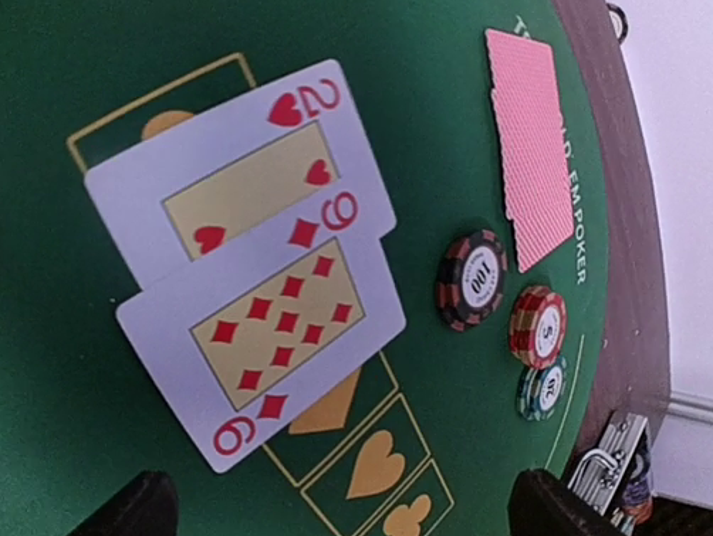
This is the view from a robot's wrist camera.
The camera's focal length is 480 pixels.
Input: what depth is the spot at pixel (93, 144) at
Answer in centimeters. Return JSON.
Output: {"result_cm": 10.5}
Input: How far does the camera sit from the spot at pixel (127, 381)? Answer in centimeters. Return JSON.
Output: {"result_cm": 11.7}
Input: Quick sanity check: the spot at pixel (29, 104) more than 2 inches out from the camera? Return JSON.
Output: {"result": true}
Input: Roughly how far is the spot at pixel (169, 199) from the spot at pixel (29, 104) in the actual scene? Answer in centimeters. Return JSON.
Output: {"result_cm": 4.5}
